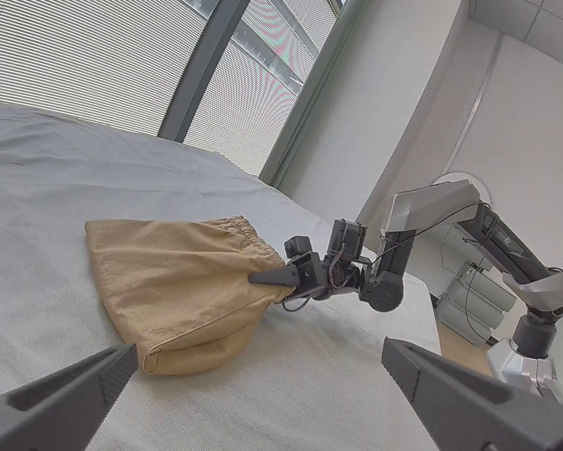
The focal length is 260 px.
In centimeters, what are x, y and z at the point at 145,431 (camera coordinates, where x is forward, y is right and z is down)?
(16.0, -10.4, 16.7)

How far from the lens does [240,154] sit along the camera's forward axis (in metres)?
1.902

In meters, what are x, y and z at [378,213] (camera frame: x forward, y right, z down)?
(2.487, 0.941, -0.114)

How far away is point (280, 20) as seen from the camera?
4.872 ft

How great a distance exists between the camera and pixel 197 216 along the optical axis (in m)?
0.582

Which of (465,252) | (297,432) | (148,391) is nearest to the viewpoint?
(148,391)

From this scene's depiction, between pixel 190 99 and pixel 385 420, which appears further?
pixel 190 99

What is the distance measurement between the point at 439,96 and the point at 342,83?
1176mm

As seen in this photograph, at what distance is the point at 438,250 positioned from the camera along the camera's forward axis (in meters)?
2.474

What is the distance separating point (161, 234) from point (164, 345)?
0.621 ft

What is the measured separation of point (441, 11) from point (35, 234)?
2852 mm

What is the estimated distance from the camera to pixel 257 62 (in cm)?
154.4

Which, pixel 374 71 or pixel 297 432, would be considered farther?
pixel 374 71

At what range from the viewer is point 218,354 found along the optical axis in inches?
9.99

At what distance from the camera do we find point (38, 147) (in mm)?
445

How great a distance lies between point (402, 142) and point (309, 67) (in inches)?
39.42

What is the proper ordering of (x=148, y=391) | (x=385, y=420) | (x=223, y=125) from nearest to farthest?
1. (x=148, y=391)
2. (x=385, y=420)
3. (x=223, y=125)

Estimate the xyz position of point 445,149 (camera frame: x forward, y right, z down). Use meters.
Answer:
(2.377, 1.681, -0.753)

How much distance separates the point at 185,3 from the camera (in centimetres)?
103.1

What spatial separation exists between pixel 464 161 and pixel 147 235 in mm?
2918

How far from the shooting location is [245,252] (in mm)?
389

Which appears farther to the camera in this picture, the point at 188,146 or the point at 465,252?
the point at 465,252
